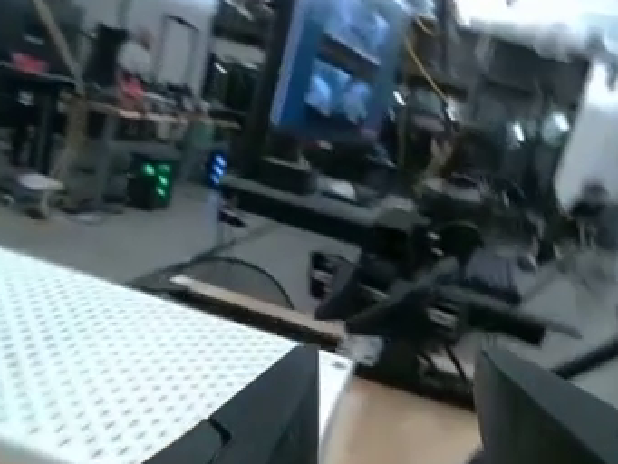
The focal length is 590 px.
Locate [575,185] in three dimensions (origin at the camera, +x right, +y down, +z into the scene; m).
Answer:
(2.062, -0.357, 4.443)

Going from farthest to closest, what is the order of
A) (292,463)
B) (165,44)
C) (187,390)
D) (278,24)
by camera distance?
(165,44) > (278,24) > (187,390) > (292,463)

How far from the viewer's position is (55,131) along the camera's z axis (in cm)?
455.1

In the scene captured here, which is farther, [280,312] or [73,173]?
[73,173]

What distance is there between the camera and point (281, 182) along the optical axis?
131.2cm

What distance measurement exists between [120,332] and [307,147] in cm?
99.0

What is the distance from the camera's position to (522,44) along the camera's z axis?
448.1 centimetres

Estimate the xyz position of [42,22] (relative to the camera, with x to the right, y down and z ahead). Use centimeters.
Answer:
(-194.2, -152.7, 445.7)

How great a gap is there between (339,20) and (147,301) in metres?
0.996

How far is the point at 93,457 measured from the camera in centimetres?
24.9

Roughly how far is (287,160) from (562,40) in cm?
395.0

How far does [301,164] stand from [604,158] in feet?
12.673

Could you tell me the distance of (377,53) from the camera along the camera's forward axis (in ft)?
5.073

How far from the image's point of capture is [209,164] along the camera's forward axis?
17.549ft

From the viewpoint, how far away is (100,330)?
0.375m

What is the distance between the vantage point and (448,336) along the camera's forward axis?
0.569 m

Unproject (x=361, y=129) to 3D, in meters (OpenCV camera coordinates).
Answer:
(0.145, -0.276, 1.605)

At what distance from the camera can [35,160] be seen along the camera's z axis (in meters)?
4.572

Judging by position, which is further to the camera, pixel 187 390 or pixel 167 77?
pixel 167 77

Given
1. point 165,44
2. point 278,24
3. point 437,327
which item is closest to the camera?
point 437,327

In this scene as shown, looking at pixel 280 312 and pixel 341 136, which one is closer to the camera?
pixel 280 312

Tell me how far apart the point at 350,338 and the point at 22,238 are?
3082mm

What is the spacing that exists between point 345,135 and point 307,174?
24.4 cm
